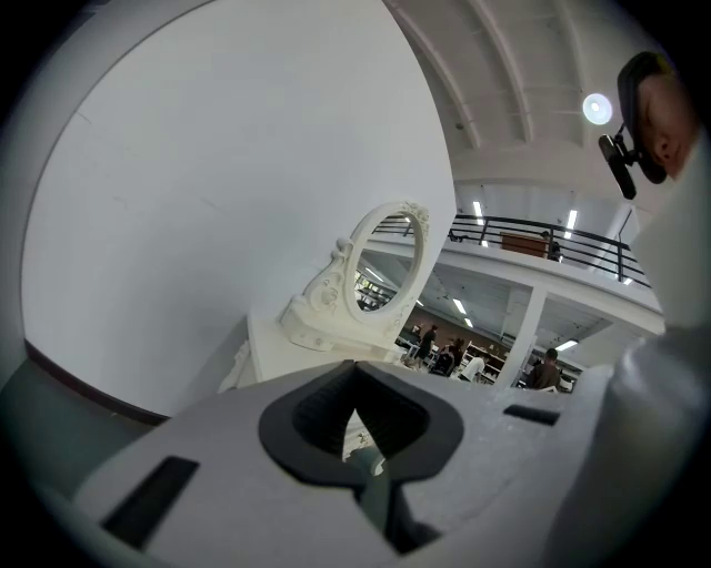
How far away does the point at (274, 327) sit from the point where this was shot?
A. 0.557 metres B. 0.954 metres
A. 0.557 metres
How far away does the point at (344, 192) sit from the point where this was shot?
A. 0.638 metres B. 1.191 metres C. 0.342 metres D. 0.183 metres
A. 0.638 metres
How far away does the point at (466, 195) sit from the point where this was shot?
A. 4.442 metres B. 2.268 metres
A. 4.442 metres
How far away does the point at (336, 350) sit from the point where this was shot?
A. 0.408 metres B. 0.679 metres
B. 0.679 metres
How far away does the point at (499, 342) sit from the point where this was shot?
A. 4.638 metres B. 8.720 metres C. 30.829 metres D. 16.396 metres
A. 4.638 metres
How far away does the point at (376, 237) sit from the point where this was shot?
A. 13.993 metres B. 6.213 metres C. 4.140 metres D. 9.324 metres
C. 4.140 metres
